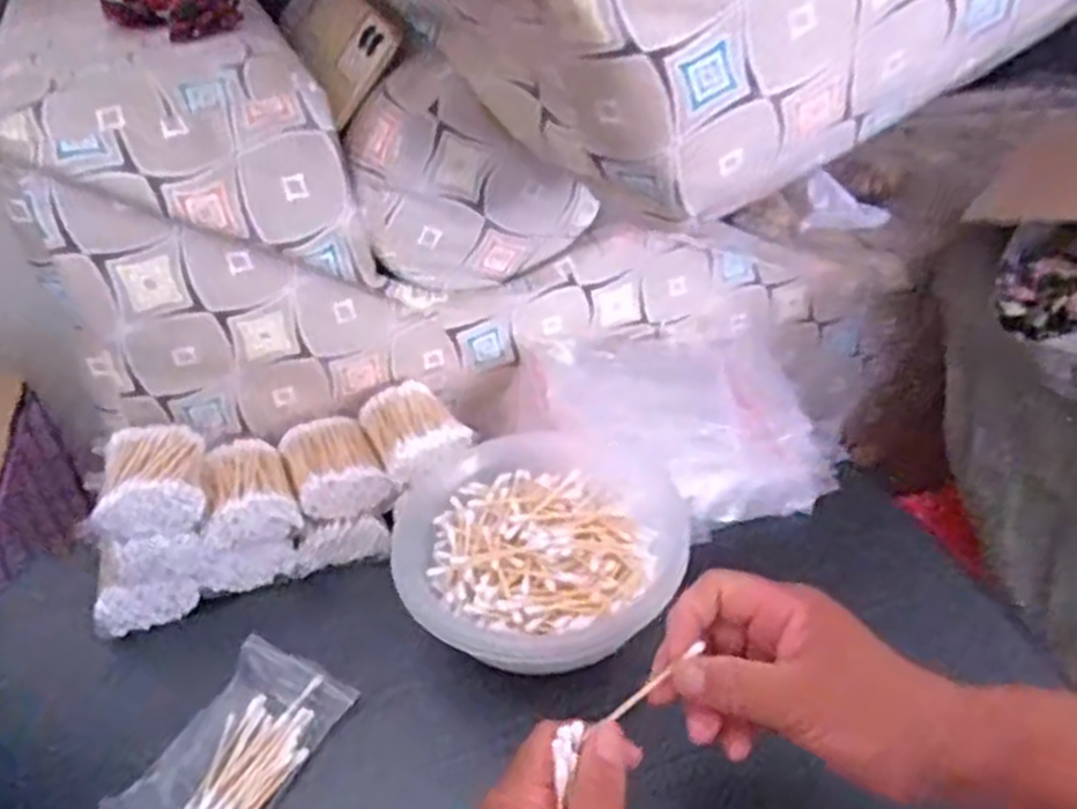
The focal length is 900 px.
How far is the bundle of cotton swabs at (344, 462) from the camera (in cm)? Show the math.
Endpoints: (316, 419), (354, 517)
True span ≈ 7.1 cm
Span in pixels = √((354 − 316)² + (517 − 419)²) = 105 px
Distance = focal length × true span ÷ span in pixels = 900 × 7.1 ÷ 105 = 60.9 cm
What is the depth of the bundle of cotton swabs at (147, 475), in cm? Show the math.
Endpoints: (91, 512), (204, 512)
True span ≈ 7.0 cm
Span in pixels = 204 − 91 = 113 px
Distance = focal length × true span ÷ span in pixels = 900 × 7.0 ÷ 113 = 55.8 cm
